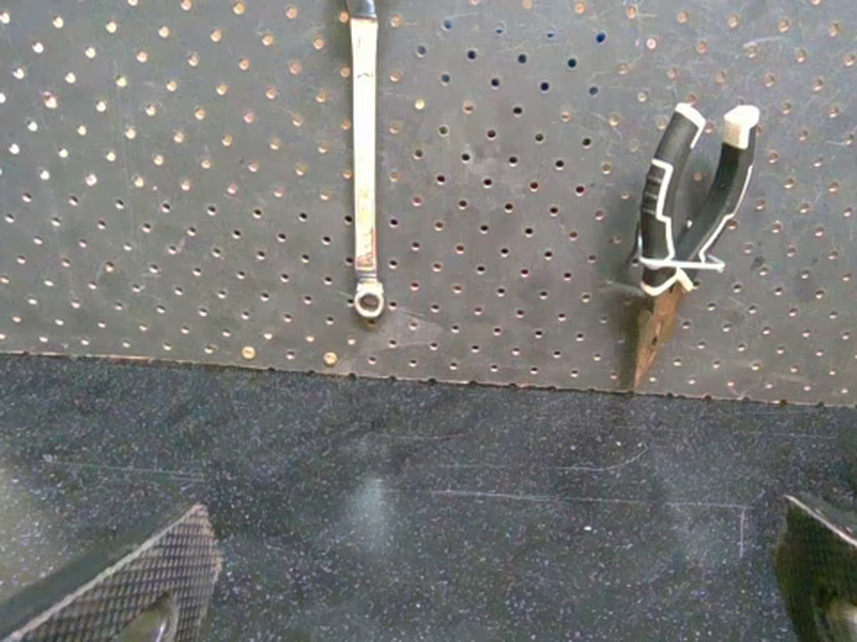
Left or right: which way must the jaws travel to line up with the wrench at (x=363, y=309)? left
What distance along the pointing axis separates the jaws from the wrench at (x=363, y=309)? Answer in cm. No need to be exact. 24 cm
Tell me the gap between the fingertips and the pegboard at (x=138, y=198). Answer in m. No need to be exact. 0.32 m
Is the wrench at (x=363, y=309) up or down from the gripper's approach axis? down
